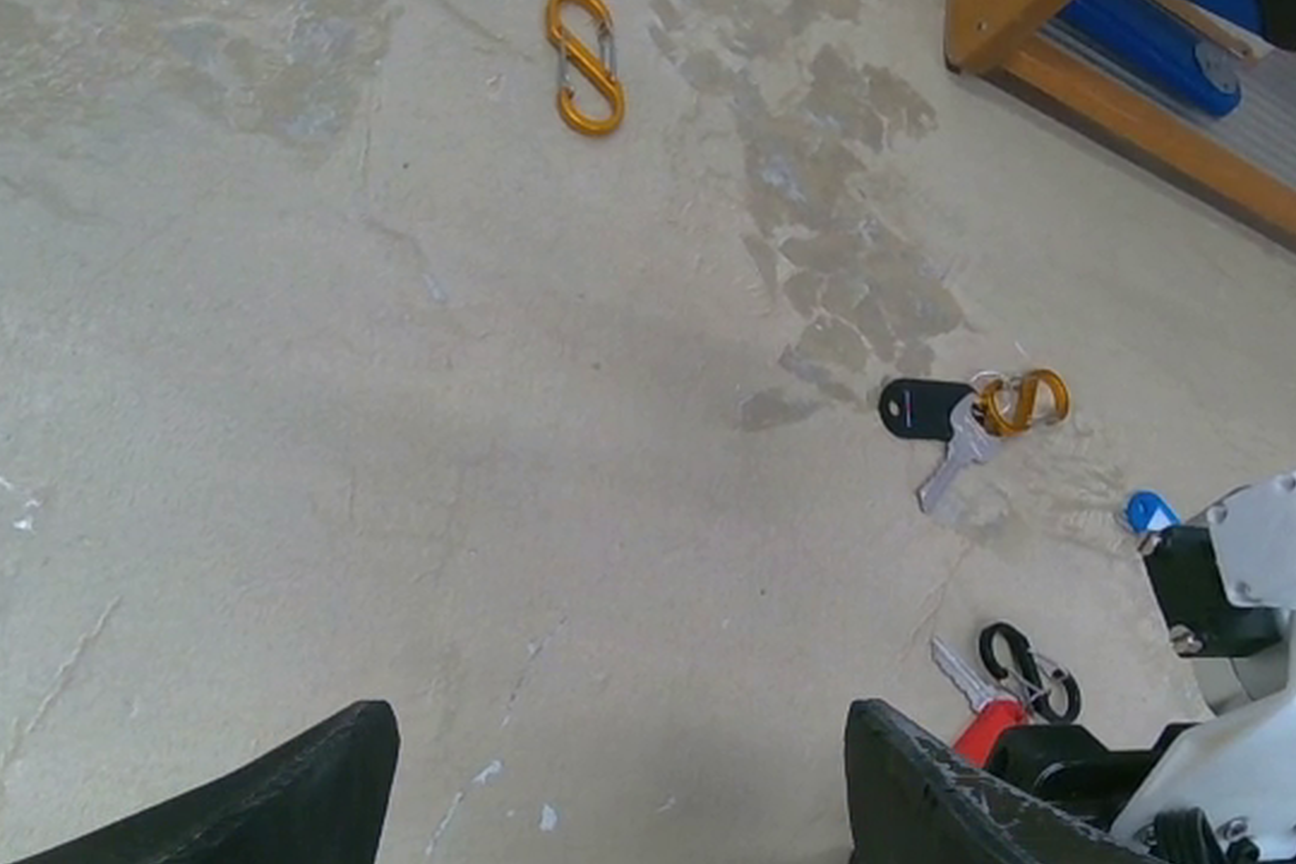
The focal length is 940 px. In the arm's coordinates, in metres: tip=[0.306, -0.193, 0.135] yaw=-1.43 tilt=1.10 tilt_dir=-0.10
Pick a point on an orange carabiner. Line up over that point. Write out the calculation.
Orange carabiner: pixel (574, 54)
Spot straight below the gripper: (443, 742)
Offset right in the image ≈ 0.028 m
Offset up in the image ≈ 0.220 m
Image right, in the arm's axes = (cos(yaw), sin(yaw)) = (cos(-1.43), sin(-1.43)) = (0.140, -0.990)
Image up, in the arm's axes = (-sin(yaw), cos(yaw)) = (0.990, 0.140)
Move = offset right × image right + offset up × image up = 0.028 × (0.140, -0.990) + 0.220 × (0.990, 0.140) = (0.222, 0.003) m
New position = tip + move = (0.306, -0.193) + (0.222, 0.003) = (0.528, -0.190) m
Length of the move = √(0.222² + 0.003²) = 0.222 m
Already lined up (within 0.02 m)? 0.222 ≥ 0.02, so no
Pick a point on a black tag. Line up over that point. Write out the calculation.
Black tag: pixel (915, 406)
Spot straight below the gripper: (443, 742)
Offset right in the image ≈ 0.165 m
Offset up in the image ≈ 0.122 m
Image right, in the arm's axes = (cos(yaw), sin(yaw)) = (cos(-1.43), sin(-1.43)) = (0.140, -0.990)
Image up, in the arm's axes = (-sin(yaw), cos(yaw)) = (0.990, 0.140)
Move = offset right × image right + offset up × image up = 0.165 × (0.140, -0.990) + 0.122 × (0.990, 0.140) = (0.144, -0.146) m
New position = tip + move = (0.306, -0.193) + (0.144, -0.146) = (0.450, -0.339) m
Length of the move = √(0.144² + (-0.146)²) = 0.205 m
Already lined up (within 0.02 m)? 0.205 ≥ 0.02, so no
